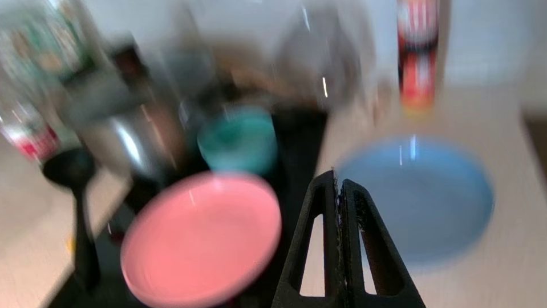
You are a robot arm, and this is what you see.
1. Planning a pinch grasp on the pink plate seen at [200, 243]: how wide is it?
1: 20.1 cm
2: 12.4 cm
1
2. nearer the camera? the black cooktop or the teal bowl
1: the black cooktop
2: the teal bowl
1
